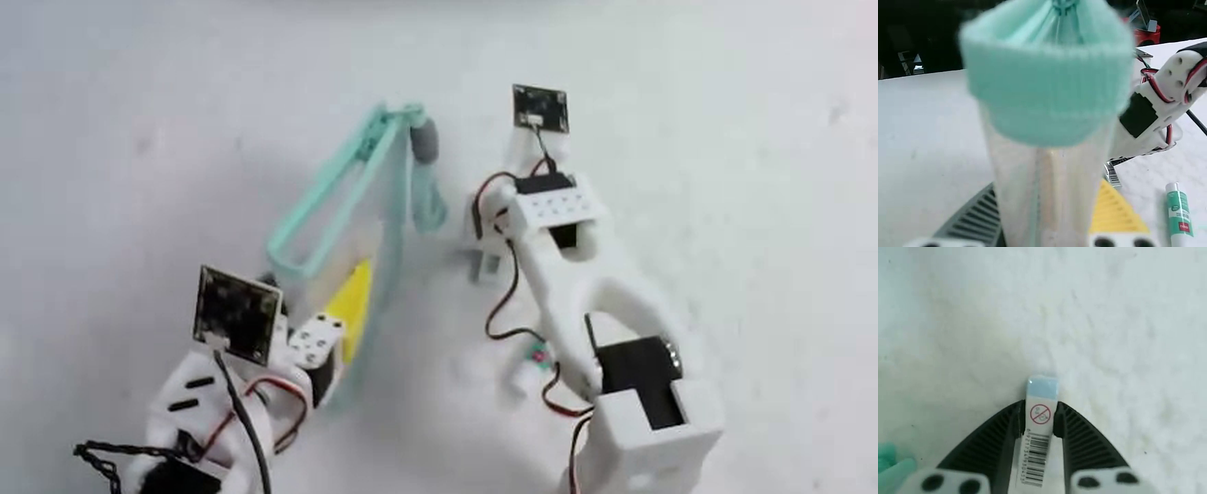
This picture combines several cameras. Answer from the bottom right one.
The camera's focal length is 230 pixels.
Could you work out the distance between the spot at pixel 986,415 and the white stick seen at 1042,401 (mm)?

48 millimeters

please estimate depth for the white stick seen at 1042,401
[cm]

12.7 centimeters

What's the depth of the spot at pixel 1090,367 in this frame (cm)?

14.4 centimeters

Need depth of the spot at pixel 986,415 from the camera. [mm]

154 millimeters

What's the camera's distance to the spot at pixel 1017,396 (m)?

0.151 meters

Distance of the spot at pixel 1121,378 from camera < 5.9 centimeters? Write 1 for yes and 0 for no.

0

